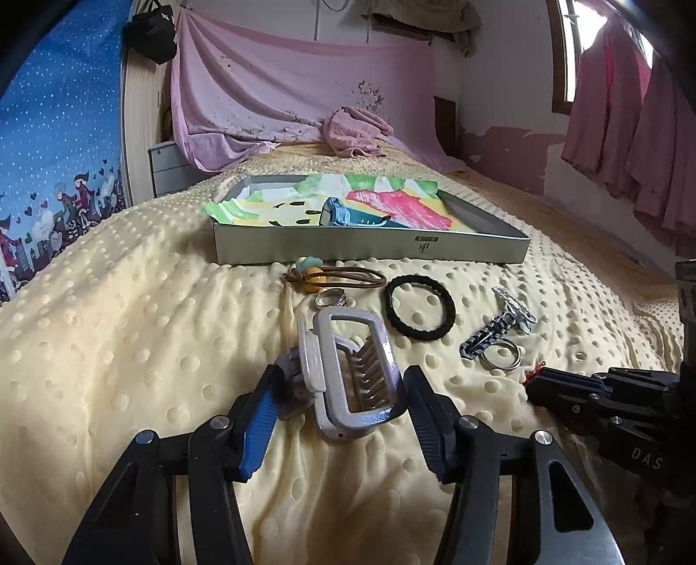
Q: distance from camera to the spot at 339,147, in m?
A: 1.055
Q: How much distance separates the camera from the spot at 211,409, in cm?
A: 10.2
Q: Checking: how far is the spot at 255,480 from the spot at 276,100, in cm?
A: 163.8
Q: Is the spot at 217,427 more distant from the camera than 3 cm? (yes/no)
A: Yes
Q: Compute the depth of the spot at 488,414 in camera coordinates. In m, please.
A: 0.118
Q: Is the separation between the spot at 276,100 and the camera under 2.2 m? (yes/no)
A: Yes
